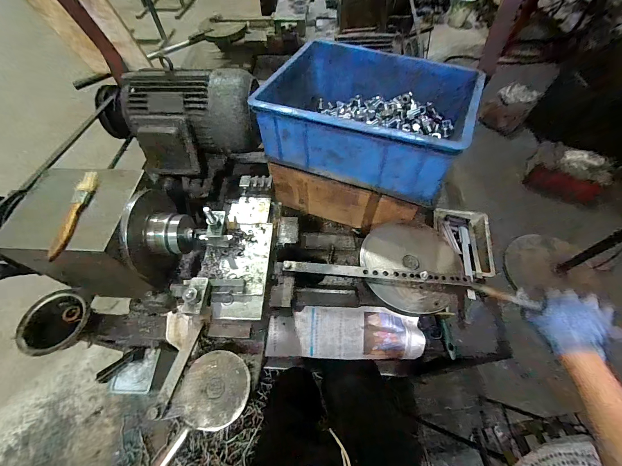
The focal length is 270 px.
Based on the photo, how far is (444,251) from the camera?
53.6 cm

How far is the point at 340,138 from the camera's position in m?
0.50

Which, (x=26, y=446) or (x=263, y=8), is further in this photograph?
(x=263, y=8)

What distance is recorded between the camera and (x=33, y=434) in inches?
41.89

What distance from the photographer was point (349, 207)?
0.67m

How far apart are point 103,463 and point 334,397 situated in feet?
3.66

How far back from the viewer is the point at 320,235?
1.882 feet

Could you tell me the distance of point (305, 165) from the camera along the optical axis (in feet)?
1.98

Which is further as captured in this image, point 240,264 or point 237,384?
point 240,264

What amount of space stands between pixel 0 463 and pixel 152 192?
4.737 ft

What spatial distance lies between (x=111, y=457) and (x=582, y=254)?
7.046 feet

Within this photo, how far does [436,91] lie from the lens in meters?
0.64

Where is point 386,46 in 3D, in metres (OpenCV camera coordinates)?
(0.213, -0.525, 0.777)

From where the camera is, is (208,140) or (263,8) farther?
(263,8)

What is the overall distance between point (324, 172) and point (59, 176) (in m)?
0.46

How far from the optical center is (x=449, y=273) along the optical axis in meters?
0.50

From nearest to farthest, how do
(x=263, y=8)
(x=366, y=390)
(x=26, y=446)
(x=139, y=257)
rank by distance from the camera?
(x=139, y=257) → (x=366, y=390) → (x=26, y=446) → (x=263, y=8)

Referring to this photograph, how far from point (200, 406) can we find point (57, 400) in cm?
129.4

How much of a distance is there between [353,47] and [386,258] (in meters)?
0.50

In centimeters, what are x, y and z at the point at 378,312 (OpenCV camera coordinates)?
(14.0, 16.5, 56.6)

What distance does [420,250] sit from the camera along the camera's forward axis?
0.54 meters

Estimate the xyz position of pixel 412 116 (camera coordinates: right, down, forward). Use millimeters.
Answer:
(222, -253, 600)

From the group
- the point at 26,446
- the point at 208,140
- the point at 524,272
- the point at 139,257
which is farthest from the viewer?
the point at 524,272
